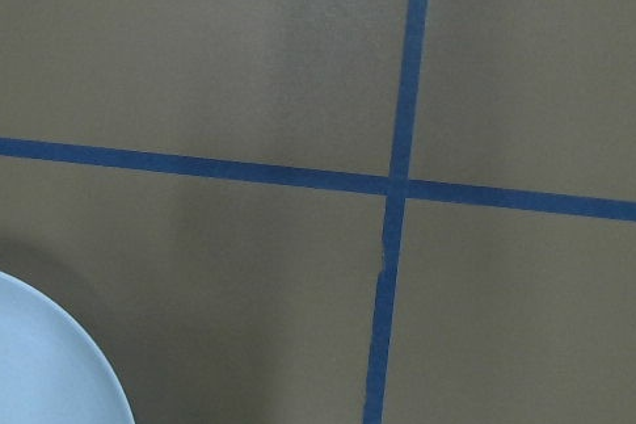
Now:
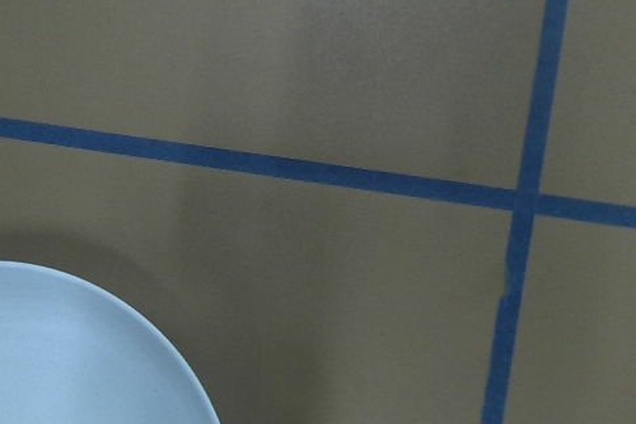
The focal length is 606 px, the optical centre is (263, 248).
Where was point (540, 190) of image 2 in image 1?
[409, 176]
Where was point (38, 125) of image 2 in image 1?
out of view
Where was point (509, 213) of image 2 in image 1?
[383, 197]
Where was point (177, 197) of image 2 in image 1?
[89, 195]
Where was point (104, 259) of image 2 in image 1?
[24, 253]
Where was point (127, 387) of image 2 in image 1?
[47, 369]
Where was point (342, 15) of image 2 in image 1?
[231, 27]
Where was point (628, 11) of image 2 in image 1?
[479, 16]
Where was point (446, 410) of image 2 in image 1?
[335, 376]
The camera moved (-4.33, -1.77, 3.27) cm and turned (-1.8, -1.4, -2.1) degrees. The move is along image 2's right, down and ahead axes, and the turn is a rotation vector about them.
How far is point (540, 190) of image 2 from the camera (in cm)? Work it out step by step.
In image 1: (409, 176)
Lens distortion: small
Without the rotation = (409, 176) rotated by (1.8, 1.4, 2.1) degrees = (428, 162)
Disparity in x = 428 − 540 = -112 px
Pixels from centre = 428 − 263 = 165 px
Depth = (focal length × move right − pixels from centre × move ahead) / disparity = (606 × (-4.33) − 165 × 3.27) / (-112) = (-2623.98 − 539.55) / (-112) = -3163.53 / (-112) = 28.2 cm
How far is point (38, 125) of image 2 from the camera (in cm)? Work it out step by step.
In image 1: out of view, so can't triangulate
Depth ≈ 30.7 cm
